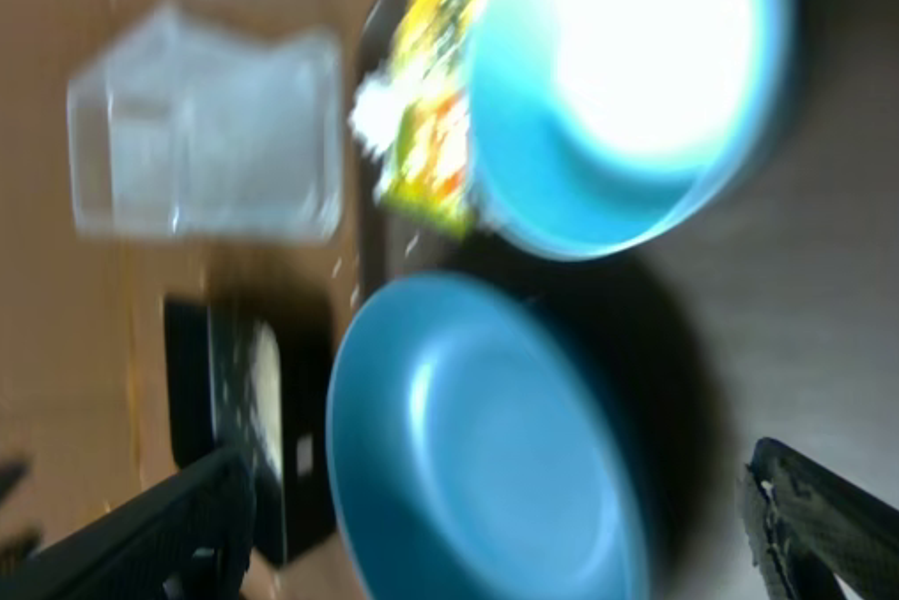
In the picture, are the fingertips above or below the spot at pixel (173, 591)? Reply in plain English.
The fingertips appear above the spot at pixel (173, 591) in the picture.
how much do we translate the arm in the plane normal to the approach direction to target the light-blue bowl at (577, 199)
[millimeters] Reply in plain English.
The end effector points straight at the light-blue bowl at (577, 199) after shifting 35 millimetres right and 4 millimetres up.
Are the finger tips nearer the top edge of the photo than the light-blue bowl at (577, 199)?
No.
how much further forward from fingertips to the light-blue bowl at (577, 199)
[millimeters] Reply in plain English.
The forward distance from the fingertips along the tool axis to the light-blue bowl at (577, 199) is 157 millimetres.
